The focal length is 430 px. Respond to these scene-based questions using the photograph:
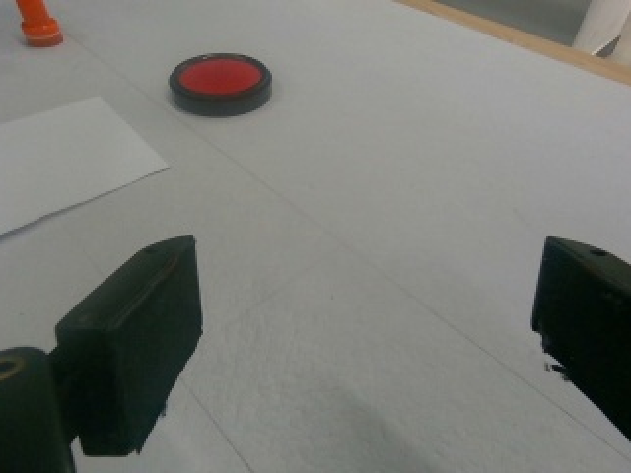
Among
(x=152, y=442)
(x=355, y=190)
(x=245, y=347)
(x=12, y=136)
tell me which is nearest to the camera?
(x=152, y=442)

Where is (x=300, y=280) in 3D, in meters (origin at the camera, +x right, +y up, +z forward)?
(-0.006, -0.019, 0.189)

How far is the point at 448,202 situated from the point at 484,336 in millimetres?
82

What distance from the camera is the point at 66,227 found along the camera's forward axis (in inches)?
8.17

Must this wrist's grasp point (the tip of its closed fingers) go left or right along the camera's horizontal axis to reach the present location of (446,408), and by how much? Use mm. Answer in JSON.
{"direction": "right", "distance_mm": 34}

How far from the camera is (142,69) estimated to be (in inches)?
12.73

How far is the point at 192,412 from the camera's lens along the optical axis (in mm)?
148

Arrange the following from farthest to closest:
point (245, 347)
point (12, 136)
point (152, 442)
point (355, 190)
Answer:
1. point (12, 136)
2. point (355, 190)
3. point (245, 347)
4. point (152, 442)

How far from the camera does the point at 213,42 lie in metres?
0.362

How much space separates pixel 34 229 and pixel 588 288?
0.225 meters

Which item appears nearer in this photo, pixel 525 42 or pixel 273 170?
pixel 273 170

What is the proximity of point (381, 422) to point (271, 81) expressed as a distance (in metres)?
0.230

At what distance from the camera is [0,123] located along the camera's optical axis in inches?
10.53

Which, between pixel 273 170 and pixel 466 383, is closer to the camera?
pixel 466 383

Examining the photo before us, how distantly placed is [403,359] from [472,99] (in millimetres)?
222

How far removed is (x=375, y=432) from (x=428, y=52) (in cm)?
32.2

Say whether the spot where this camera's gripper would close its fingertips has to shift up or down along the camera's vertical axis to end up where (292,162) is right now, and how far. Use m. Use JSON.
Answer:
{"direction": "up", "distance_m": 0.049}

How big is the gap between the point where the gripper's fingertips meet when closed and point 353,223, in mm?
104

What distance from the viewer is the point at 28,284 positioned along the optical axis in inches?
7.24

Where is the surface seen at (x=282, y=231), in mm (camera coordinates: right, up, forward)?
(-16, 2, 209)

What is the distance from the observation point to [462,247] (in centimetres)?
20.5

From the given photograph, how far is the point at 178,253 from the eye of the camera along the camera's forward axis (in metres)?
0.088

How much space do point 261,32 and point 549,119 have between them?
249mm

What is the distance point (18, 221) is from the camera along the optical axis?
0.686ft

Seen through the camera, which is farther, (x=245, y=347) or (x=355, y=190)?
(x=355, y=190)

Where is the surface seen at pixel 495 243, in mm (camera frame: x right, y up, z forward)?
(88, -3, 207)

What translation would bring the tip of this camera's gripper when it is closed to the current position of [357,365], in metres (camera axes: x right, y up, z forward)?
(0.004, -0.042, 0.049)
